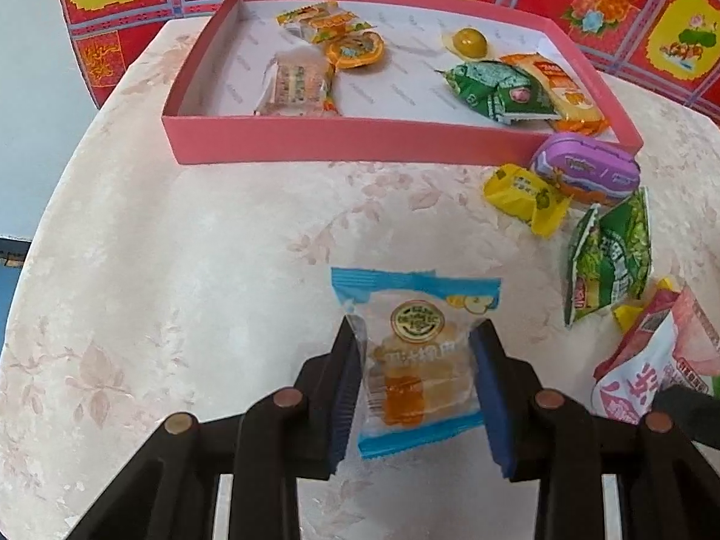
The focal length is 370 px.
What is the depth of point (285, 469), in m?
0.058
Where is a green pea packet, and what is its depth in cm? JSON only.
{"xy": [608, 256], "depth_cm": 15.0}
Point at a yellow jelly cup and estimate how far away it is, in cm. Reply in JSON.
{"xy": [468, 43], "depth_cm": 25.8}
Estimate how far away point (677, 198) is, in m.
0.241
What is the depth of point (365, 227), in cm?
16.8
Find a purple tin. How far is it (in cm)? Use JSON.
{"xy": [586, 166], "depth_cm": 16.6}
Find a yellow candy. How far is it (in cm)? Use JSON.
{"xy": [523, 196], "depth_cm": 17.7}
